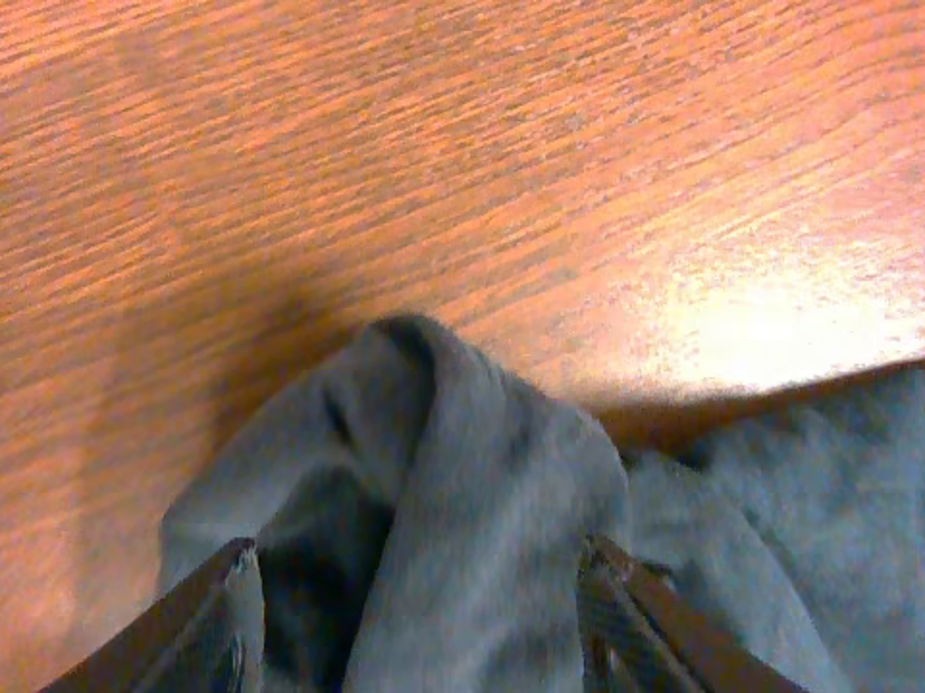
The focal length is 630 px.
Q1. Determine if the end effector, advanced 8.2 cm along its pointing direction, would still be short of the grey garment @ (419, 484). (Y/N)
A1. N

